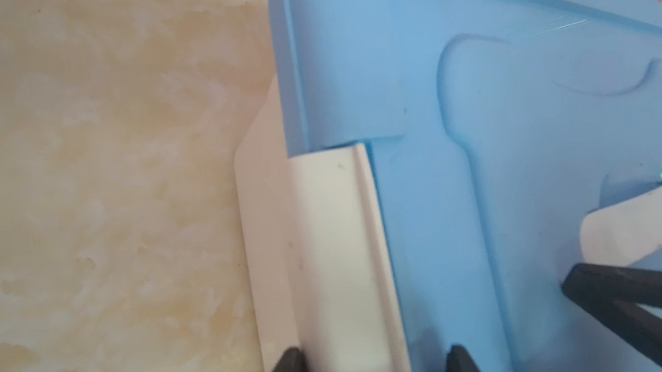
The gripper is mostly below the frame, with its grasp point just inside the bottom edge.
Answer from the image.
[request] Tell me whether the hand should shift up or down, as the wrist camera sees it, to point at the white latch seen at column 344, row 262.
[reply] Up.
[request] Say how far the tool tip is from the blue lid seen at column 517, row 145. In inches, please.
[reply] 3.3 inches.
